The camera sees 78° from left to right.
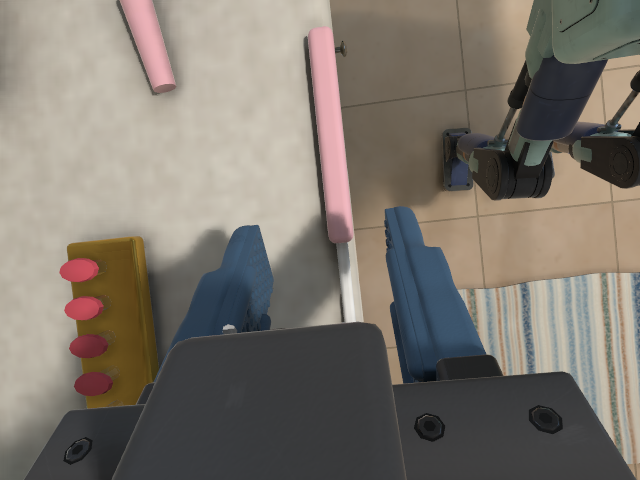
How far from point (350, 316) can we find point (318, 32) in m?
0.14

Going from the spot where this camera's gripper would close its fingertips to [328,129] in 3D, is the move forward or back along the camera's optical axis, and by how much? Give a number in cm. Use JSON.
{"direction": "forward", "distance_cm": 4.0}

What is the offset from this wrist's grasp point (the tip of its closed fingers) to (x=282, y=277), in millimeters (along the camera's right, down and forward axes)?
(-23, 18, 55)

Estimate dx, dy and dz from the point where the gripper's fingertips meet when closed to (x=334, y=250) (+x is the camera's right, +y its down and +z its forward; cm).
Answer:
(0.5, 0.3, 5.1)

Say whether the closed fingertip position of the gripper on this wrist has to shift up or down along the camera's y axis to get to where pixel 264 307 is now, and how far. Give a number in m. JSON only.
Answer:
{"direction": "down", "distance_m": 0.023}

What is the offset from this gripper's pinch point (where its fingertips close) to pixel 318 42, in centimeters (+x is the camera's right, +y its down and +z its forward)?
(-0.3, -10.1, 3.9)

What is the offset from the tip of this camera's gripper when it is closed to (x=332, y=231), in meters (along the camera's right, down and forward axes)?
(0.004, -0.007, 0.042)

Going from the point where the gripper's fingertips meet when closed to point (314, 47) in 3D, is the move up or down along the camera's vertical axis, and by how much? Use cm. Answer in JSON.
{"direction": "up", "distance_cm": 9.9}

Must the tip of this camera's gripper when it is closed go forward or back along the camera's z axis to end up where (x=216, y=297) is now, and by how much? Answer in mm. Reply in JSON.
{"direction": "back", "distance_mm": 42}

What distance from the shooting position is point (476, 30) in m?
1.03

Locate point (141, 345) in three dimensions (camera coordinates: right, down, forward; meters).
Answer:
(-0.095, 0.056, 0.210)

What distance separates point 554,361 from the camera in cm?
103.7

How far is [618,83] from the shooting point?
1.00 m

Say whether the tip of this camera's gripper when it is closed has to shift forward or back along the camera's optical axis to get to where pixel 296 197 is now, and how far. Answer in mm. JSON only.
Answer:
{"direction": "forward", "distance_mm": 52}

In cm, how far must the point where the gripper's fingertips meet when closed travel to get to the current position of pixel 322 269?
5.4

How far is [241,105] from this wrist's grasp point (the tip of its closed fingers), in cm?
10.2

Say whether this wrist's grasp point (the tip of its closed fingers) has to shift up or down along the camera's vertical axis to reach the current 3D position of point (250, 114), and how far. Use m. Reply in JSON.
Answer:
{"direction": "up", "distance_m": 0.070}

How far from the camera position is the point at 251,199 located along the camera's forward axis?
0.21 metres
